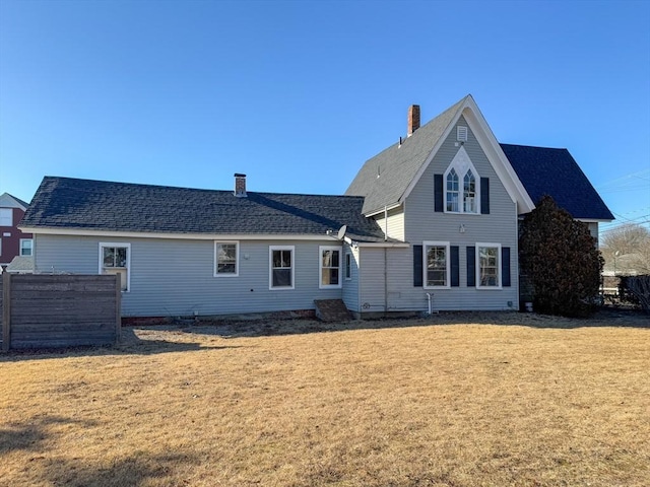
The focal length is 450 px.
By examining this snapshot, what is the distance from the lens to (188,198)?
17.9 metres

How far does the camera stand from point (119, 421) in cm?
514

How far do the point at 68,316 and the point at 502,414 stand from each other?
9.37 metres

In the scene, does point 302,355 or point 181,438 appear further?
point 302,355

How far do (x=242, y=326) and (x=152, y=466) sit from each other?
1050 cm

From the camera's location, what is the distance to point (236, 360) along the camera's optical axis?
8.62 meters

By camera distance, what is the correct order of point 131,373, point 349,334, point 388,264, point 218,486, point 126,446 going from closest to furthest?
point 218,486 < point 126,446 < point 131,373 < point 349,334 < point 388,264

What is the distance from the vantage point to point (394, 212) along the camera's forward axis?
56.4ft

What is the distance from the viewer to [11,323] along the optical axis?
9.92m

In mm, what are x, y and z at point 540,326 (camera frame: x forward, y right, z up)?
(13859, 6621, -2539)

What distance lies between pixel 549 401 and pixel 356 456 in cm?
313

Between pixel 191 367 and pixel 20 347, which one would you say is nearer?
pixel 191 367

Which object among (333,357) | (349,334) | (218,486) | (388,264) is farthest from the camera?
(388,264)

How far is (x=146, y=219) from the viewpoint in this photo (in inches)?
625

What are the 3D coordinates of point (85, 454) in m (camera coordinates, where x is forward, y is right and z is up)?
(4.24, -2.24, -1.98)

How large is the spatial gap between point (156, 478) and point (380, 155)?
841 inches

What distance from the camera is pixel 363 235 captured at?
56.3ft

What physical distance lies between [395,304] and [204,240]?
7164mm

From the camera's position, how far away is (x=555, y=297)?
16500 mm

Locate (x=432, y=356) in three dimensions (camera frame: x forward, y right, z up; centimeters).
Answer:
(890, 211, -223)

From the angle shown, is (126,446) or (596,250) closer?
(126,446)

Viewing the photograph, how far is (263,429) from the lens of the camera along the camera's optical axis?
4824mm

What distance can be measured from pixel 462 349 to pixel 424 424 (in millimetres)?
5085
